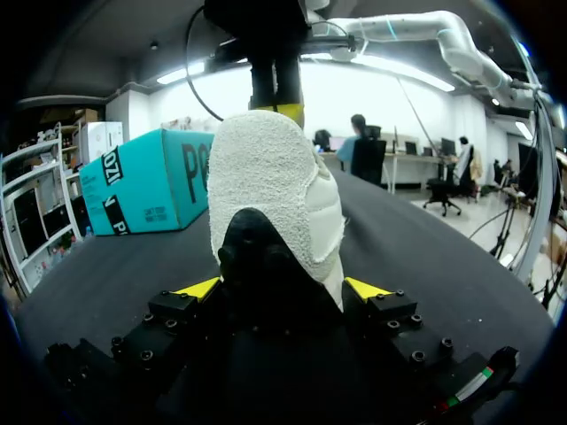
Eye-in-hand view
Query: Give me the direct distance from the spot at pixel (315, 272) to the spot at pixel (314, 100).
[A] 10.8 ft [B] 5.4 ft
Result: A
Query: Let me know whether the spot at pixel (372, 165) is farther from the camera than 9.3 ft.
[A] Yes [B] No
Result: B
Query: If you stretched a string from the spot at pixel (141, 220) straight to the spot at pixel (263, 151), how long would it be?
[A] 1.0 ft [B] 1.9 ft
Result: A
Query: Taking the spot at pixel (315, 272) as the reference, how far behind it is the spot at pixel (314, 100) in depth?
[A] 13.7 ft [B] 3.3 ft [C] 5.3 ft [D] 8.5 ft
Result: D
